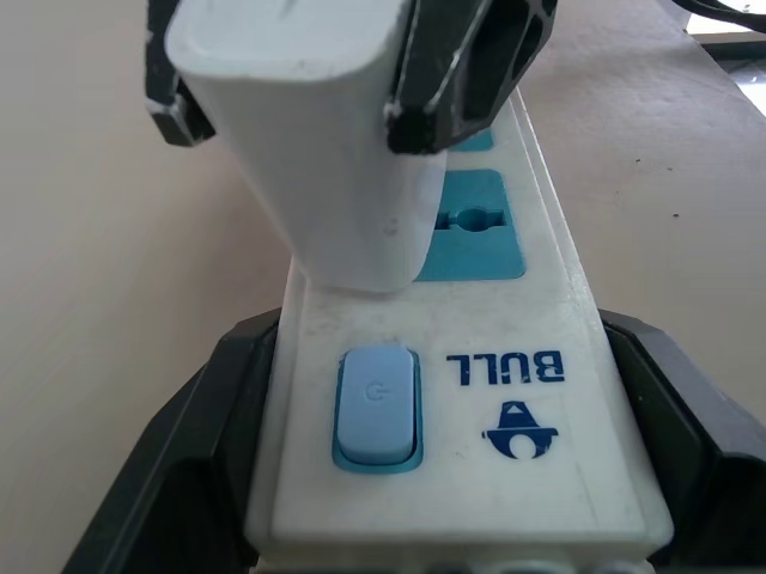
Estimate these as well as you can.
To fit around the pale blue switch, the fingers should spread 0.012 meters.
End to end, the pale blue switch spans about 0.019 meters.
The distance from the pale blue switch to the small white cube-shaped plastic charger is 0.039 meters.
